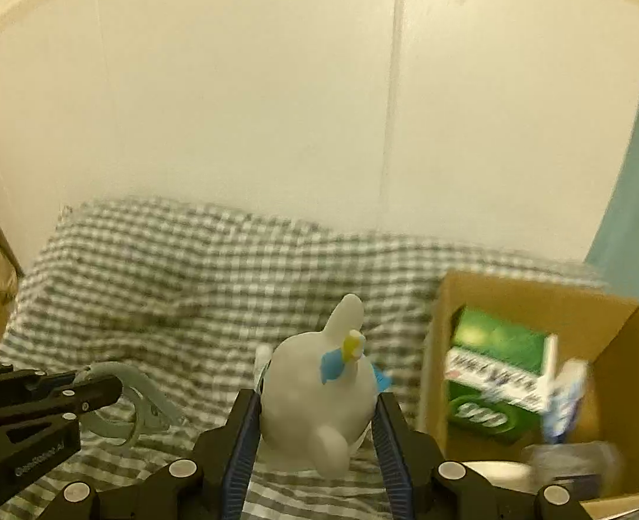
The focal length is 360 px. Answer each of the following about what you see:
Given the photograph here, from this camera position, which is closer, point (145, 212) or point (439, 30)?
point (439, 30)

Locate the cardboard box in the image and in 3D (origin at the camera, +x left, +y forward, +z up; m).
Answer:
(546, 377), at (-0.170, 0.223, -0.082)

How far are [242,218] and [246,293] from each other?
0.117 meters

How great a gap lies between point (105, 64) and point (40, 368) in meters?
0.421

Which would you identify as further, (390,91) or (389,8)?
(390,91)

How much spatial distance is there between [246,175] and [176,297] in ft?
0.599

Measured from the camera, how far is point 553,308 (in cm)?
25.9

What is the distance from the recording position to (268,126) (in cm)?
42.9

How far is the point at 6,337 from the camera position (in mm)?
341

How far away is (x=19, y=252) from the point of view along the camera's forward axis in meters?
0.697

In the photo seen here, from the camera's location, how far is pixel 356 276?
0.409 metres

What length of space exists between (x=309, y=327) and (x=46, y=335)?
0.352m

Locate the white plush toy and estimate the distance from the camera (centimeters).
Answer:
(318,389), 10.5 centimeters

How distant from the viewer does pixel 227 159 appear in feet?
1.526

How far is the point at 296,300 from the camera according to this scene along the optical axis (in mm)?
406

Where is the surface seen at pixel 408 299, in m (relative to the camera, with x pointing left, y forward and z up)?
(-0.095, 0.378, -0.041)

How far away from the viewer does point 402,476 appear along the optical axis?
7.5cm

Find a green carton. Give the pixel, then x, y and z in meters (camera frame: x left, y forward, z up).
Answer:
(494, 377), at (-0.125, 0.228, -0.080)

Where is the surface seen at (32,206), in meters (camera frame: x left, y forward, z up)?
(0.606, 0.595, 0.137)
